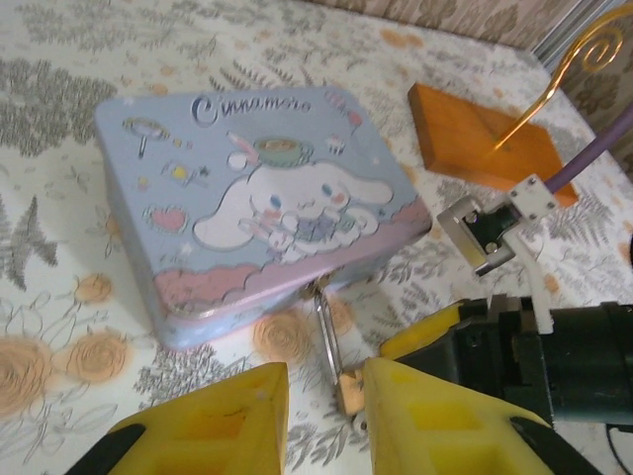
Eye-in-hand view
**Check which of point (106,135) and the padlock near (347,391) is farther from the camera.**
padlock near (347,391)

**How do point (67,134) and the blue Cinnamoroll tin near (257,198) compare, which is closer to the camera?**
blue Cinnamoroll tin near (257,198)

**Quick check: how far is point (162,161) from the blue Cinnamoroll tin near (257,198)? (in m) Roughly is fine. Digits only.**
0.05

